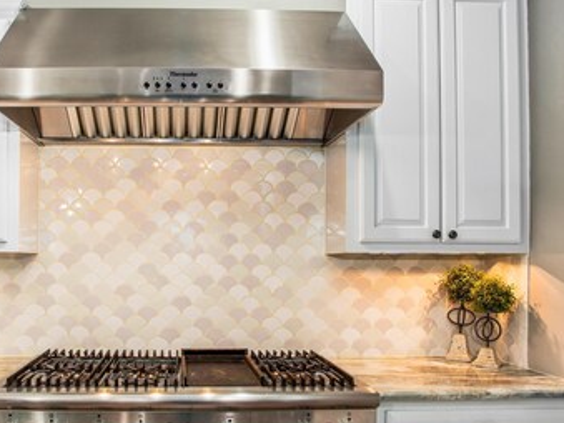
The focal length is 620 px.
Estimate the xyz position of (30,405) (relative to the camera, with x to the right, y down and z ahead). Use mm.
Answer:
(-771, 596, 1803)

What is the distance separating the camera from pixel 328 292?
2.68m

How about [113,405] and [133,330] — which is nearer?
[113,405]

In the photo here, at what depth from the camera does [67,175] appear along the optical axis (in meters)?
2.54

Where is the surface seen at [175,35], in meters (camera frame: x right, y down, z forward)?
(-0.36, -0.58, 2.08)

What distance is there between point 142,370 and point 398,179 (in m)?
1.17

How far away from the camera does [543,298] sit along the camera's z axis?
2.44 m

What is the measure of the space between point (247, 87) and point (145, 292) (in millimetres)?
1056

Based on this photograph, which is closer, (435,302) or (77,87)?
(77,87)

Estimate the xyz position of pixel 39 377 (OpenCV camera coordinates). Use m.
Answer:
(-0.80, 0.55, 1.95)

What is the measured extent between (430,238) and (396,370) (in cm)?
51

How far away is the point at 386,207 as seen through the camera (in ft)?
7.77

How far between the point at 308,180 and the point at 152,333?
3.05ft

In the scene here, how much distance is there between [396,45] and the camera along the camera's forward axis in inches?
94.7

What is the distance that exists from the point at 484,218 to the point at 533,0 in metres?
0.84

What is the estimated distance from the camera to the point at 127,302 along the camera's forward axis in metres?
2.55

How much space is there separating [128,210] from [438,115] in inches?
50.1

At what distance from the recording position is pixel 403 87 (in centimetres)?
240

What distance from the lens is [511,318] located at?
264cm

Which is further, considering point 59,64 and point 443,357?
point 443,357

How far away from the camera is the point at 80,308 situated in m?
2.52
